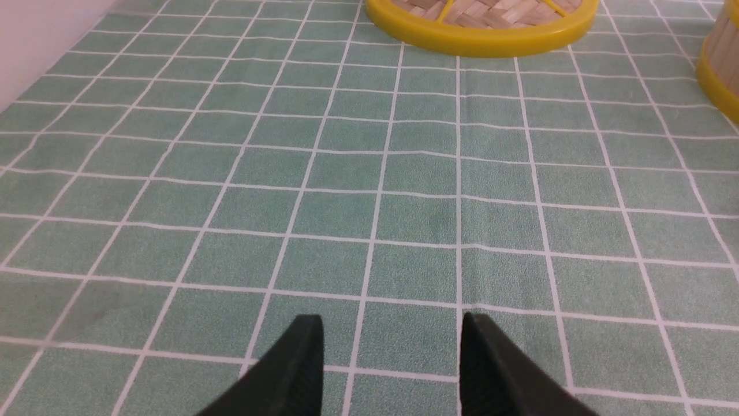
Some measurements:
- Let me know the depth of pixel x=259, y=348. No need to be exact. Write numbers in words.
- Twenty-four centimetres
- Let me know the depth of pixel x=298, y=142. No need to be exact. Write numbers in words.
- Thirty-five centimetres
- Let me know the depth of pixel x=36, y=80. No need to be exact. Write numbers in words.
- Forty-one centimetres
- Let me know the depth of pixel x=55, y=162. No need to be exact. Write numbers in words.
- Thirty-three centimetres
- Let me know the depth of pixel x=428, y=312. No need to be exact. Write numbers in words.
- Twenty-five centimetres
